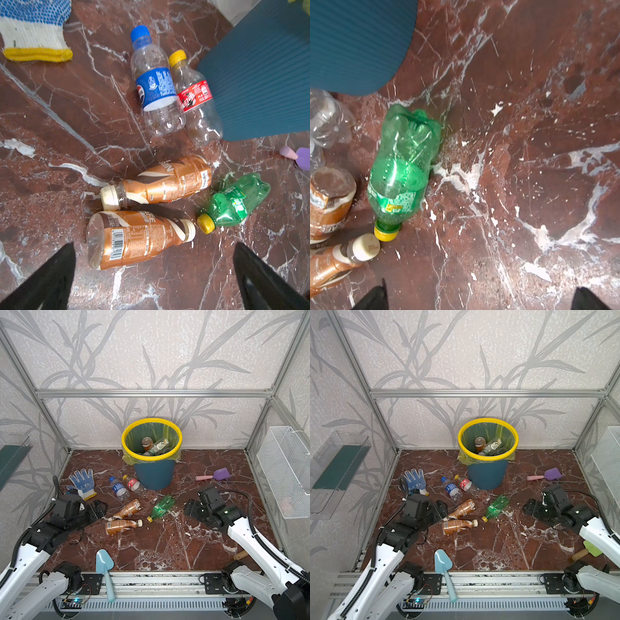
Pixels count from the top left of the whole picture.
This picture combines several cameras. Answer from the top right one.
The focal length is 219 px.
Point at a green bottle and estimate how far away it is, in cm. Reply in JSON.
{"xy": [403, 164], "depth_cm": 21.4}
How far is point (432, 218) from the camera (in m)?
0.273
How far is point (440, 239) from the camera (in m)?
0.269
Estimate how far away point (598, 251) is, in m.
0.192
